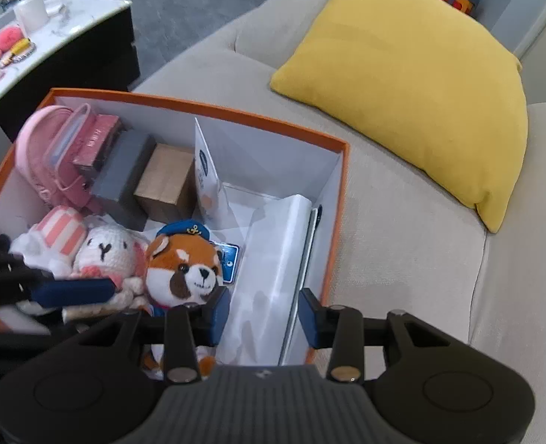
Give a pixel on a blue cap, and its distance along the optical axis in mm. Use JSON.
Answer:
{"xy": [185, 228], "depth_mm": 224}

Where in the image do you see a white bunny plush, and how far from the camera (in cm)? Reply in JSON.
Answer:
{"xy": [102, 251], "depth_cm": 20.1}

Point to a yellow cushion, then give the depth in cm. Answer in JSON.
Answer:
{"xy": [410, 82], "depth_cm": 29.1}

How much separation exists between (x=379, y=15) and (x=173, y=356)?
16.73 inches

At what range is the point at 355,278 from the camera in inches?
11.23

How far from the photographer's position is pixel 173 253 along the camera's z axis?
0.204 m

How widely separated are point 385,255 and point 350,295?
0.068m

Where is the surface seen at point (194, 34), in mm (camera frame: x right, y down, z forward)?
(-391, -945, 1124)

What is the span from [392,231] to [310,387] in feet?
0.988

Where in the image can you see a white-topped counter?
(26,33)

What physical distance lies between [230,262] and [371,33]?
1.100 ft

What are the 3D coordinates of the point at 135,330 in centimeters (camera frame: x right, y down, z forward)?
(-4.2, 3.3, 7.3)

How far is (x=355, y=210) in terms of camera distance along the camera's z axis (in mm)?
321

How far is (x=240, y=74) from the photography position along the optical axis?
1.319 ft

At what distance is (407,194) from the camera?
1.139ft

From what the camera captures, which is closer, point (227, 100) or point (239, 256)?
point (239, 256)

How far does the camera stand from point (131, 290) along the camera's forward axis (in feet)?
0.663

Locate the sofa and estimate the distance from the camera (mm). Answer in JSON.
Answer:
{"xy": [399, 244], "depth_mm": 312}

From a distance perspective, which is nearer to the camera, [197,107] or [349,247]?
[197,107]

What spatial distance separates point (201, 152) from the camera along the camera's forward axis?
19.2cm

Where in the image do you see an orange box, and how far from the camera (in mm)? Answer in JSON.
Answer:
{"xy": [339, 185], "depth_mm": 188}

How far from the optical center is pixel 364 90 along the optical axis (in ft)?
1.043

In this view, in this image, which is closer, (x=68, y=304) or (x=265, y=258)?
(x=68, y=304)
